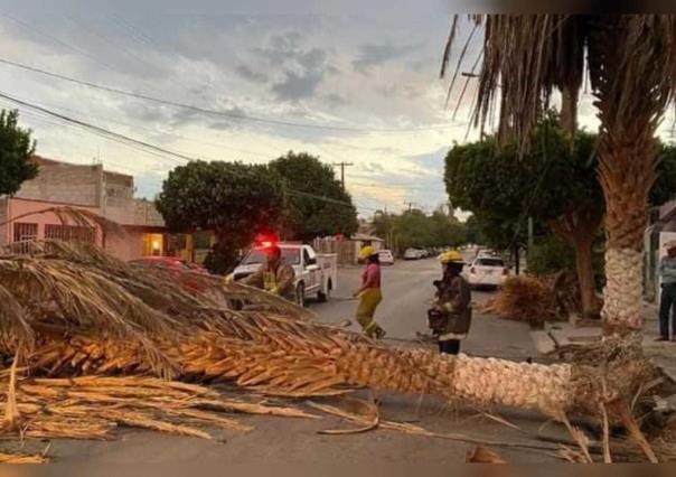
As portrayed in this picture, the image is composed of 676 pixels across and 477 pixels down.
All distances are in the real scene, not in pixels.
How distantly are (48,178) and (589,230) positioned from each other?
31490 millimetres

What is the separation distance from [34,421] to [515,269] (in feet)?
93.0

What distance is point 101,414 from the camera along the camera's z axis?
217 inches

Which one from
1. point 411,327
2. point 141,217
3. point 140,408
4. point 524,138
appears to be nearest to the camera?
point 140,408

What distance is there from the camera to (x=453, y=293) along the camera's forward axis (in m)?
8.37

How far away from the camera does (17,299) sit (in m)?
6.38

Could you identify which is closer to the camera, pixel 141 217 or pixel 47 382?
pixel 47 382

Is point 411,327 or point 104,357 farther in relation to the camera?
point 411,327

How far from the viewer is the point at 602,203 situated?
16031 millimetres

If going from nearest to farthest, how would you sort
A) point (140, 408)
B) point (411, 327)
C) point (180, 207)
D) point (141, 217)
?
point (140, 408)
point (411, 327)
point (180, 207)
point (141, 217)

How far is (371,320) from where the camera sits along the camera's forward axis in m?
10.1

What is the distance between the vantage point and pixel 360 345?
20.7ft

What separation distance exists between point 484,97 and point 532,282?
10329mm

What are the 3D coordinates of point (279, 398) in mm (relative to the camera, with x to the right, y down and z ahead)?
(-504, 1369, 6168)

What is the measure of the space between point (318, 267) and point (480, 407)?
14495 millimetres

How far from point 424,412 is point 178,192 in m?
24.1

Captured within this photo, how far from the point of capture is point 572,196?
15.7 m

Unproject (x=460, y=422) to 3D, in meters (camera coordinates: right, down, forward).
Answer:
(1.03, 1.54, 6.02)

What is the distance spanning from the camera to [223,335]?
6.59 metres

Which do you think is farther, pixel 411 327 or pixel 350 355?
pixel 411 327

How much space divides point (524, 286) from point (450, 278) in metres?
9.58

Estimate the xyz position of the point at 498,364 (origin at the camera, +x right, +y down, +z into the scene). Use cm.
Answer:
(135, 106, 606)

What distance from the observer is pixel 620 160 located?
8.44 meters
